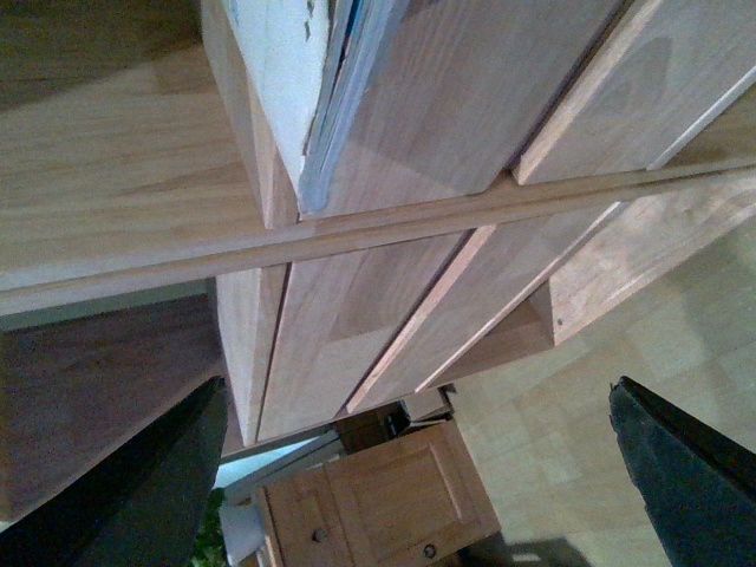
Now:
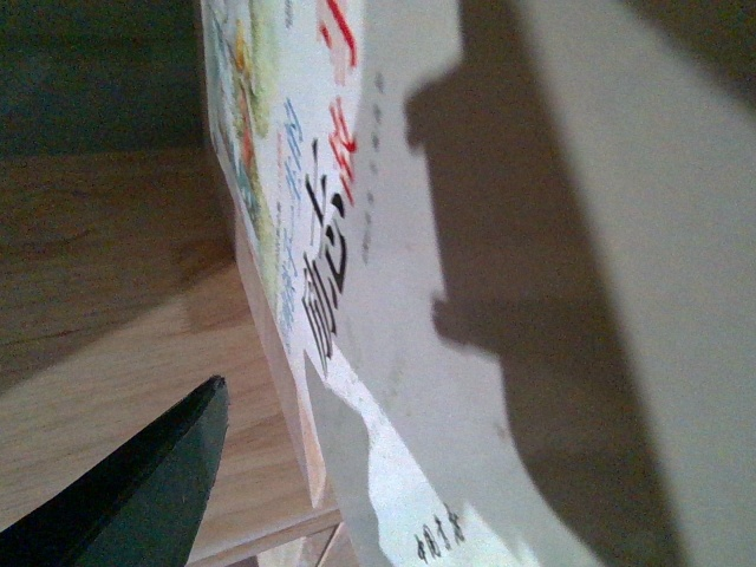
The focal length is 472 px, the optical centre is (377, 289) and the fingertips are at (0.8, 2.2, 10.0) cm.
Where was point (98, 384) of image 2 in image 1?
[77, 122]
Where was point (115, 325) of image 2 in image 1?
[89, 79]
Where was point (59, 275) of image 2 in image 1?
[27, 32]
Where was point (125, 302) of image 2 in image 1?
[96, 63]
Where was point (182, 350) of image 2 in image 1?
[152, 105]
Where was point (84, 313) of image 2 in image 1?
[57, 66]
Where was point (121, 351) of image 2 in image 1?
[95, 100]
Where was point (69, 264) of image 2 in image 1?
[36, 23]
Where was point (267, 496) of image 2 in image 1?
[224, 217]
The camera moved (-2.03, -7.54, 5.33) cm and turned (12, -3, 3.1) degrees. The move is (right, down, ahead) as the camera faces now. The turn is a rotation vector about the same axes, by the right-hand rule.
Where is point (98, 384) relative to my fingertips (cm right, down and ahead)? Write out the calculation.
Match in image 1: (77, 122)
Lens distortion: small
Without the rotation = (77, 122) rotated by (-12, 3, -3.1) degrees = (118, 245)
Parallax in y = 245 - 384 = -139 px
Pixels from centre = 245 - 289 = -44 px
Depth = (focal length * move down - pixels from centre * move ahead) / parallax = (472 * (-7.54) - (-44) * 5.33) / (-139) = (-3558.88 - (-234.52)) / (-139) = -3324.36 / (-139) = 23.9 cm
Right of the camera ~ -14.3 cm
Down from the camera ~ 4.9 cm
From the fingertips = (right, down, depth) - fingertips = (-14.3, 4.9, 23.9) - (0.8, 2.2, 10.0) = (-15.1, 2.7, 13.9) cm
Would the fingertips close on that exact spot? no
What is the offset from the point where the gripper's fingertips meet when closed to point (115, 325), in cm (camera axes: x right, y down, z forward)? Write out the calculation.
Match in image 1: (89, 79)
Lens distortion: small
Without the rotation = (89, 79) rotated by (-12, 3, -3.1) degrees = (131, 206)
Parallax in y = 206 - 325 = -119 px
Pixels from centre = 206 - 289 = -83 px
Depth = (focal length * move down - pixels from centre * move ahead) / parallax = (472 * (-7.54) - (-83) * 5.33) / (-119) = (-3558.88 - (-442.39)) / (-119) = -3116.49 / (-119) = 26.2 cm
Right of the camera ~ -14.7 cm
Down from the camera ~ 2.0 cm
From the fingertips = (right, down, depth) - fingertips = (-14.7, 2.0, 26.2) - (0.8, 2.2, 10.0) = (-15.5, -0.2, 16.2) cm
Would the fingertips close on that exact spot? no
